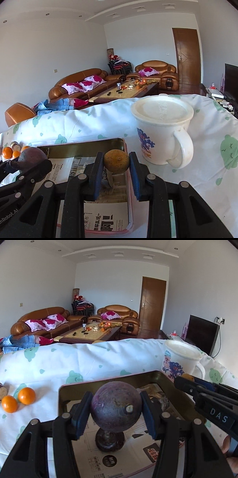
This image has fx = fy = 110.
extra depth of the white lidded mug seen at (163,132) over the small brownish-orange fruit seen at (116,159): 3.1 cm
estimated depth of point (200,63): 276.3 cm
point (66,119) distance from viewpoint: 28.7 cm
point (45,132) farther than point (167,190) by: 22.0 cm
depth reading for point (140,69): 346.9 cm
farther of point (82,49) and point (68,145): point (82,49)
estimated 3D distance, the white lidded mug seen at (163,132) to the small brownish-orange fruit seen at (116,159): 7.0 cm
